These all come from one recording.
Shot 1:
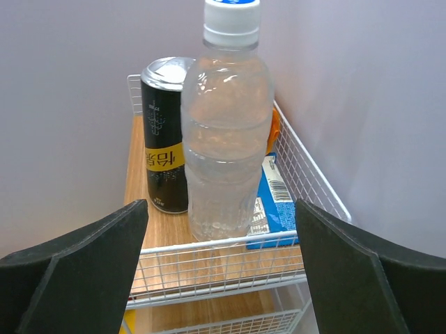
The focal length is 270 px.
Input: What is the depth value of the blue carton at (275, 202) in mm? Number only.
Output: 301
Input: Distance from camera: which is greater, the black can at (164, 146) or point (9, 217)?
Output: point (9, 217)
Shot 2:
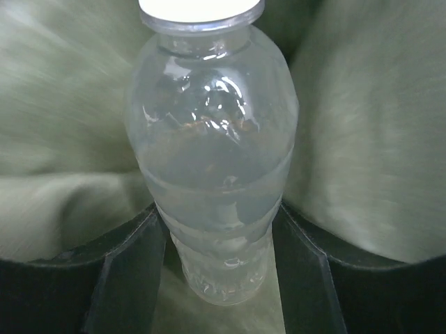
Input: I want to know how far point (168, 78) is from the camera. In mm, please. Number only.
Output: 95
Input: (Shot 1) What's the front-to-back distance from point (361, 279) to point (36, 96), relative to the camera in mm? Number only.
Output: 353
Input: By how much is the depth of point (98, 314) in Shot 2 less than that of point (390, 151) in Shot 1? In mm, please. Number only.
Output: 142
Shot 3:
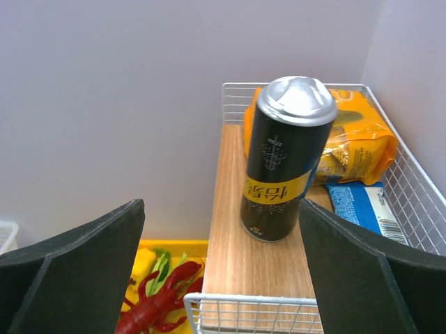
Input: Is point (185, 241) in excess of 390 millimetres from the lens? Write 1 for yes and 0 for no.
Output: 1
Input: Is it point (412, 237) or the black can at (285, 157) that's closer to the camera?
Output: black can at (285, 157)
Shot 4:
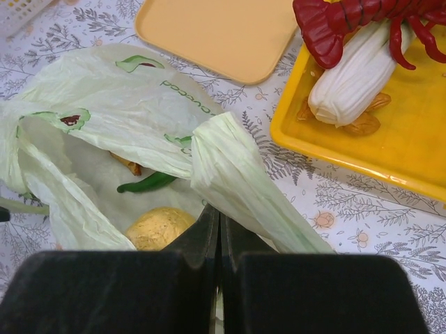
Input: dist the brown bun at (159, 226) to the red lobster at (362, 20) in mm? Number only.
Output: 292
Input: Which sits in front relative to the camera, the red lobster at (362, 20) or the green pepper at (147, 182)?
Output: red lobster
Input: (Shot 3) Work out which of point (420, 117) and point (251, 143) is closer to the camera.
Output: point (251, 143)
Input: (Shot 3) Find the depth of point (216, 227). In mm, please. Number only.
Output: 283
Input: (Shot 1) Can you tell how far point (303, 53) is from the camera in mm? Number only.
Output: 300
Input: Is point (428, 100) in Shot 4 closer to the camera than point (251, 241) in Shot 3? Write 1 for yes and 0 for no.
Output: 0
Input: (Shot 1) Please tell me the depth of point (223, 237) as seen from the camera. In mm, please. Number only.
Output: 257
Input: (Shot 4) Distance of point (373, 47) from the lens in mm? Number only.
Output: 274
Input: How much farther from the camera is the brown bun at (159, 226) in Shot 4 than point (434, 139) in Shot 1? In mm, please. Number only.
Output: 143
